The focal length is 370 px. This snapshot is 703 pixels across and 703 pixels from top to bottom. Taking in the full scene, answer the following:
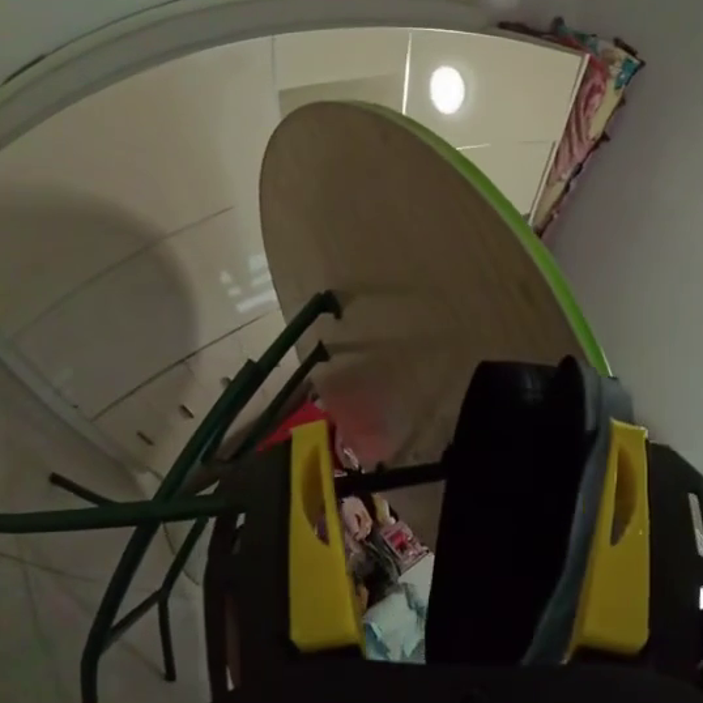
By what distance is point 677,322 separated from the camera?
1.643 metres

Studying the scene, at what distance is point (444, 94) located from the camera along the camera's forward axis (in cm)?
101.3

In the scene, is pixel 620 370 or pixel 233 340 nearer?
pixel 233 340

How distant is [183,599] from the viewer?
44.79 inches

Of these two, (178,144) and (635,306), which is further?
(635,306)

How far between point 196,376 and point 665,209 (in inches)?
92.54

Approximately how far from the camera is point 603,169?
166.3cm

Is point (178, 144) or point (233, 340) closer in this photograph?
point (178, 144)

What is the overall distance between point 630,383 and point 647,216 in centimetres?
125.4

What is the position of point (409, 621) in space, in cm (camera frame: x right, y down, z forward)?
(23.6, 140.8, 158.6)

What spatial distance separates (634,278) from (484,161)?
133.0 centimetres

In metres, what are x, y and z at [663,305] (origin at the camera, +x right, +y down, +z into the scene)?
(1.833, -0.377, 1.696)

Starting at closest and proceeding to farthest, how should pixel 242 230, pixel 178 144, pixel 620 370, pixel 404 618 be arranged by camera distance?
pixel 178 144 → pixel 242 230 → pixel 404 618 → pixel 620 370

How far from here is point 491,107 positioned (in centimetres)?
112.1

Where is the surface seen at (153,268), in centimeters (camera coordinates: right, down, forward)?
(-54.7, -23.8, 96.1)

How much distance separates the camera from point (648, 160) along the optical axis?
138.7cm

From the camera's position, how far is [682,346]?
166.8cm

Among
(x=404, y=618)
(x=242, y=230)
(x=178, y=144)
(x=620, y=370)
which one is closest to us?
(x=178, y=144)

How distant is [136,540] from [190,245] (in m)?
0.779

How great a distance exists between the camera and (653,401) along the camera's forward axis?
6.715 ft

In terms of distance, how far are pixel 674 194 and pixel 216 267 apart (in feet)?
6.897

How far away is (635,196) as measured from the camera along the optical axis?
1.558m

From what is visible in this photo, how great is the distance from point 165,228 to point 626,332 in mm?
2592
